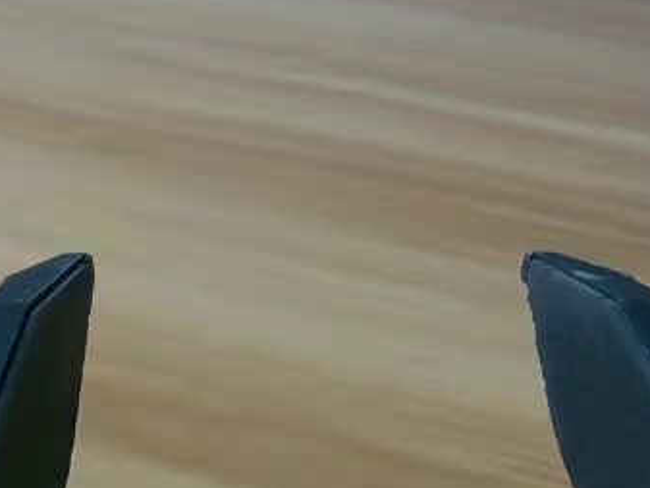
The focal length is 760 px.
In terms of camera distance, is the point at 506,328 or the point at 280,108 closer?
the point at 506,328

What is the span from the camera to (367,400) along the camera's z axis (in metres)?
0.307

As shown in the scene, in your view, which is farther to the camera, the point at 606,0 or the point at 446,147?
the point at 606,0

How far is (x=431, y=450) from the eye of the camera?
0.292 meters

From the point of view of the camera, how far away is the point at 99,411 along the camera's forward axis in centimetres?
28.5

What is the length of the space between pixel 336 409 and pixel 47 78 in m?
0.306

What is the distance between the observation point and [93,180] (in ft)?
1.301

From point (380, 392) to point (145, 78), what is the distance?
0.921 ft

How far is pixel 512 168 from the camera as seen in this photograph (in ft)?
1.465

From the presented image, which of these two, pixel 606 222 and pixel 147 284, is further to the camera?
pixel 606 222

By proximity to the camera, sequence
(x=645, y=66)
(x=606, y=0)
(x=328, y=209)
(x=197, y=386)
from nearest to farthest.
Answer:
(x=197, y=386), (x=328, y=209), (x=645, y=66), (x=606, y=0)

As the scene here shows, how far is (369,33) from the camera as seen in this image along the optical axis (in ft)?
1.854

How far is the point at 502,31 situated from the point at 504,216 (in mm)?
232

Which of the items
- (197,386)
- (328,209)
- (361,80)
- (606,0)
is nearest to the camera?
(197,386)

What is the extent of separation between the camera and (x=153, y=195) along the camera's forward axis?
0.392 m

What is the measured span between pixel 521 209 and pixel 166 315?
0.201 m

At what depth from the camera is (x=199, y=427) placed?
0.938 ft

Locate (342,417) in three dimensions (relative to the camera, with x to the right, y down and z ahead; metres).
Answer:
(0.006, 0.068, 0.298)

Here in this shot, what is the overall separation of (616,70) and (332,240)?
0.291 m

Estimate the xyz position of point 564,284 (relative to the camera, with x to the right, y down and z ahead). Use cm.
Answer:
(3.5, 0.6, 11.8)

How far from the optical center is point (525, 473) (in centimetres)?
28.9

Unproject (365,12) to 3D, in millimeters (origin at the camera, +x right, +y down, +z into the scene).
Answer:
(30, -179, 593)

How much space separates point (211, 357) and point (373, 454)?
0.252 feet
